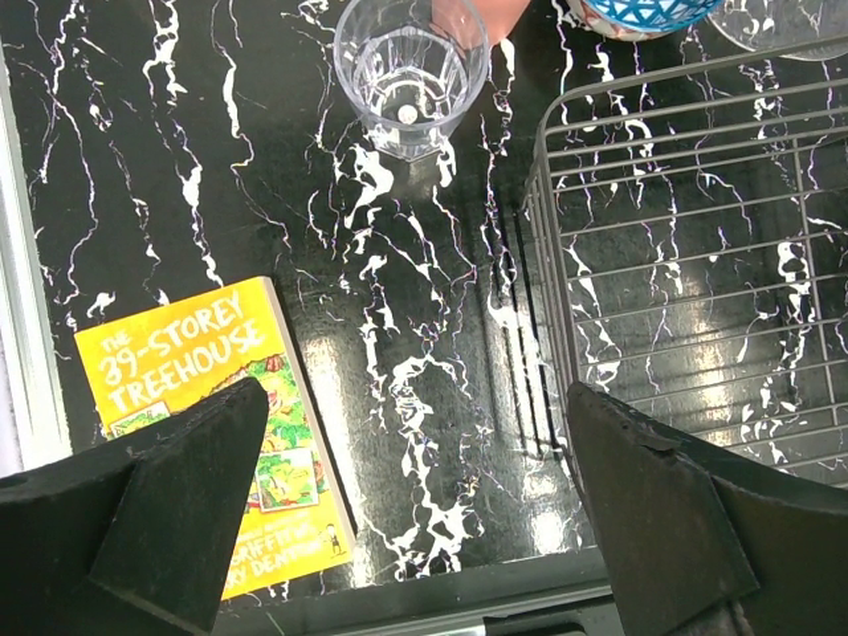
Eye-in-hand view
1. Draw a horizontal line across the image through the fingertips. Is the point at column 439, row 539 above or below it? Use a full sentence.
The point at column 439, row 539 appears below the fingertips in the image.
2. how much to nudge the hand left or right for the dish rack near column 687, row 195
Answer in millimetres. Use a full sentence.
The lateral offset of the dish rack near column 687, row 195 from the gripper fingertips is 191 millimetres to the right.
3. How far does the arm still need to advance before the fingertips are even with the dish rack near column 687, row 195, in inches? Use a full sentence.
Projected onto the approach axis, the distance from the fingertips to the dish rack near column 687, row 195 comes to 9.2 inches.
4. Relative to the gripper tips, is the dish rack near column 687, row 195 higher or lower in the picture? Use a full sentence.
The dish rack near column 687, row 195 is higher in the picture.
